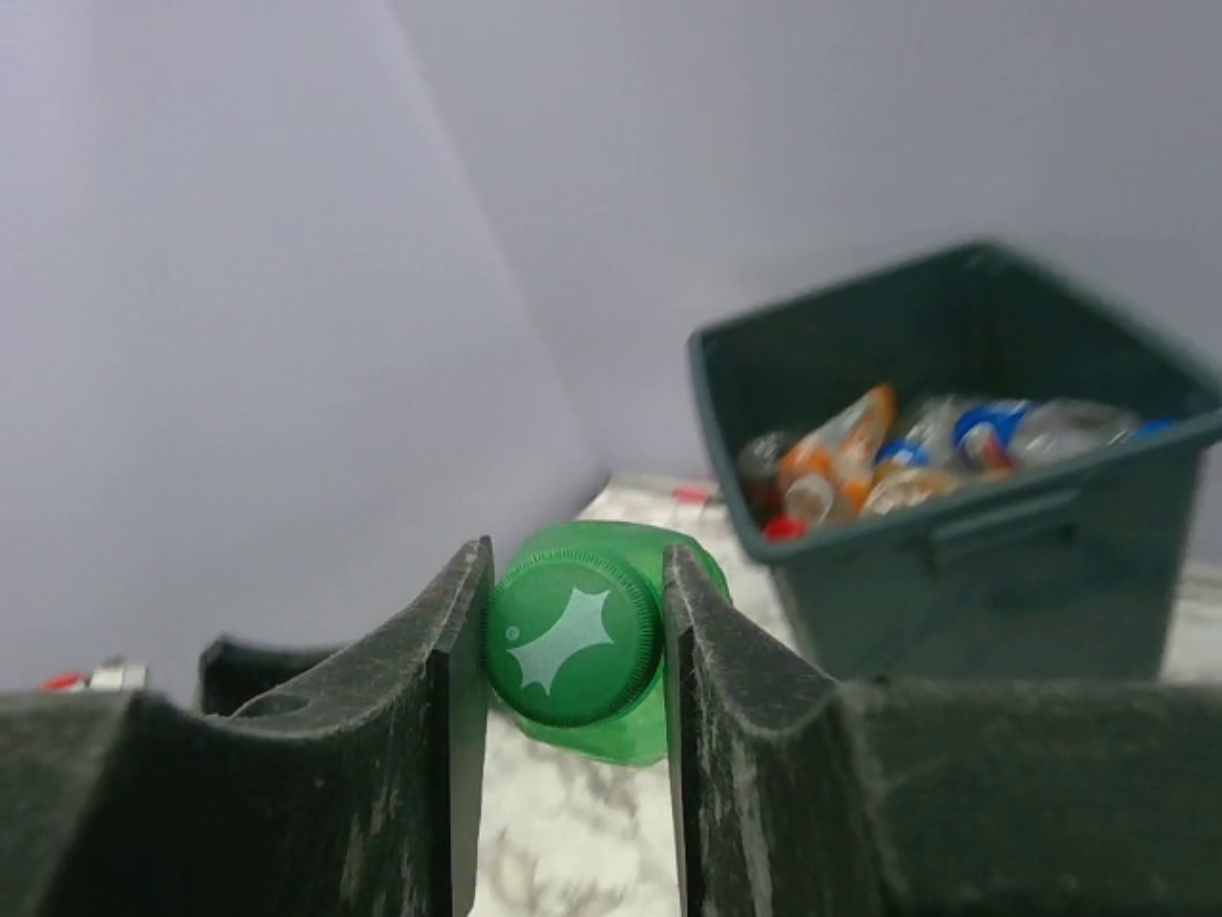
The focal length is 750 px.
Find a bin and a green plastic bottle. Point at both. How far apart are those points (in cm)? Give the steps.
Bin: pixel (1041, 574), depth ≈ 42.1 cm
Green plastic bottle: pixel (575, 635), depth ≈ 11.9 cm
Difference across the image ≈ 25.0 cm
Depth difference = 42.1 - 11.9 = 30.2 cm
Total distance = √(difference across the image² + depth difference²) = √(25.0² + 30.2²) = 39.2 cm
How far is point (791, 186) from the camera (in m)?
0.719
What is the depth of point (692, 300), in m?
0.884
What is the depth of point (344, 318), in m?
0.853
